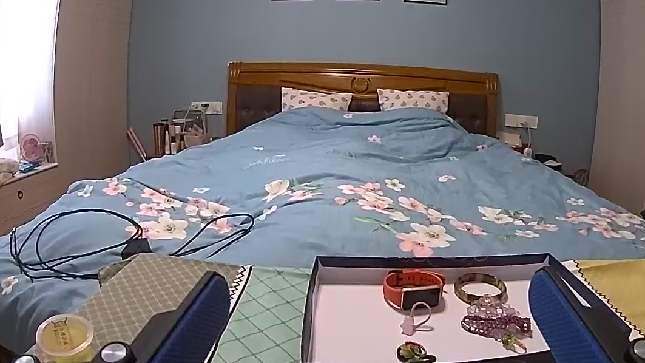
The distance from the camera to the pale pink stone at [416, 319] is 0.355 metres.
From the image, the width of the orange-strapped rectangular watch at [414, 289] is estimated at 0.063 metres.
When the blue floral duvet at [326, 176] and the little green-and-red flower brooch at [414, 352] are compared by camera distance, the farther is the blue floral duvet.
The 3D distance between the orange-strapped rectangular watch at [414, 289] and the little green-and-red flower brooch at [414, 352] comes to 0.082 metres.
